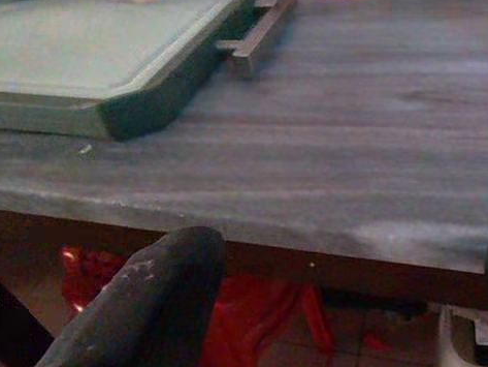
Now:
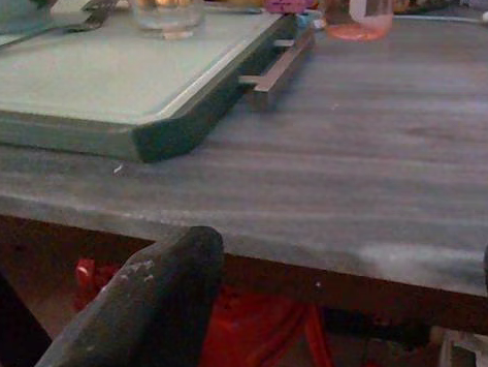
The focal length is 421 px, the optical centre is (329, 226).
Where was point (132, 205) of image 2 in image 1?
[102, 189]
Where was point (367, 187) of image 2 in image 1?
[361, 159]
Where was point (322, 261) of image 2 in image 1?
[314, 243]
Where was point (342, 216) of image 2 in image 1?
[334, 193]
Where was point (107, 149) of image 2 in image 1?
[72, 127]
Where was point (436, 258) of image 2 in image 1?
[440, 236]
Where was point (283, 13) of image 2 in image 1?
out of view
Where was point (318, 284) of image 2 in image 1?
[312, 265]
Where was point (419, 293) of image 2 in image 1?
[421, 273]
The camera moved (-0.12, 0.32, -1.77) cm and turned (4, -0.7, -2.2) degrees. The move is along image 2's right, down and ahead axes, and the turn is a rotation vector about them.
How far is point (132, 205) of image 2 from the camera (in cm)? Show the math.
Same point in image 1: (102, 189)
Lens distortion: small
With the camera's turn undone = (102, 189) rotated by (-4, 0.7, 2.2) degrees = (111, 210)
Disparity in x = 111 - 132 = -21 px
Pixels from centre = 111 - 329 = -218 px
Depth = (focal length * move right - pixels from centre * move ahead) / disparity = (421 * (-0.12) - (-218) * (-1.77)) / (-21) = (-50.52 - 385.86) / (-21) = -436.38 / (-21) = 20.8 cm
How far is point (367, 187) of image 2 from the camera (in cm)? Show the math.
Same point in image 1: (361, 159)
Lens distortion: small
With the camera's turn undone = (361, 159) rotated by (-4, 0.7, 2.2) degrees = (368, 190)
Disparity in y = 190 - 187 = 3 px, too small to triangulate
Depth by eye: about 21.8 cm
